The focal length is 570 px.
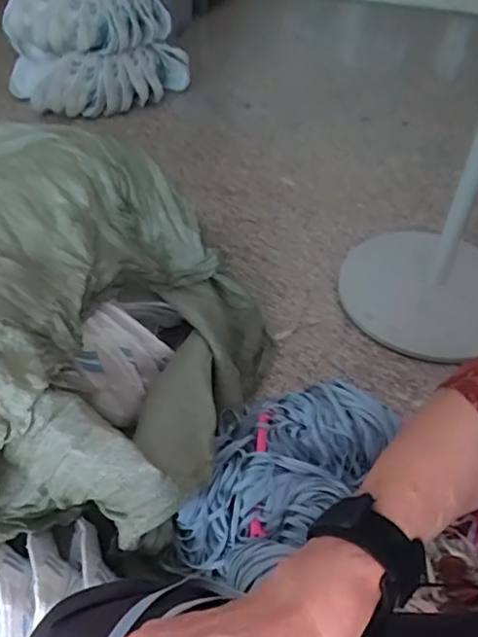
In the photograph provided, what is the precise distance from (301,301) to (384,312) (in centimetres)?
20.9

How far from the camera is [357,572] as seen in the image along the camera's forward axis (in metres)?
0.270

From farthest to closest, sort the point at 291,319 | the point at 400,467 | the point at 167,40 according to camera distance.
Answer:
1. the point at 167,40
2. the point at 291,319
3. the point at 400,467

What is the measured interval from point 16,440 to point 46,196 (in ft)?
1.246

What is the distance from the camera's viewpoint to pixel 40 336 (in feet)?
2.359

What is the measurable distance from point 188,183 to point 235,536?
3.538 ft

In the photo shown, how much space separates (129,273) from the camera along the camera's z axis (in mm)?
969

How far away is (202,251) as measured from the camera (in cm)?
103.7

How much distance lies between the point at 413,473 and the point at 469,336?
117.1 centimetres

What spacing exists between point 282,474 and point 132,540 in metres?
0.217

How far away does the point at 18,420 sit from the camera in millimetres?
648

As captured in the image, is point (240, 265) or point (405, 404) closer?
point (405, 404)

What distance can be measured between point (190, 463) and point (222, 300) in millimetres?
423

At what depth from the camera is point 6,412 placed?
651mm

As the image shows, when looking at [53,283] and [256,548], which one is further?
[53,283]

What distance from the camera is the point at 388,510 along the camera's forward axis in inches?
11.52

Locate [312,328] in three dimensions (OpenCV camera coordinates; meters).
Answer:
(0.157, 0.021, 1.212)

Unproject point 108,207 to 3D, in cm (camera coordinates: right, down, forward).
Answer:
(-21.0, -17.8, 91.9)

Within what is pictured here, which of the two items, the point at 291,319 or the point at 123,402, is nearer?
the point at 123,402

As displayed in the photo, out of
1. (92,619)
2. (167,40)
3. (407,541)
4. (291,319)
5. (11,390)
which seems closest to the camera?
(407,541)

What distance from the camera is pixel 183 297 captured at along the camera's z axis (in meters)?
1.026

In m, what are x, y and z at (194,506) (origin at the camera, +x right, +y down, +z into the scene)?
(-0.062, 0.260, 0.773)

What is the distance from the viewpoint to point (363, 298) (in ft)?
4.335
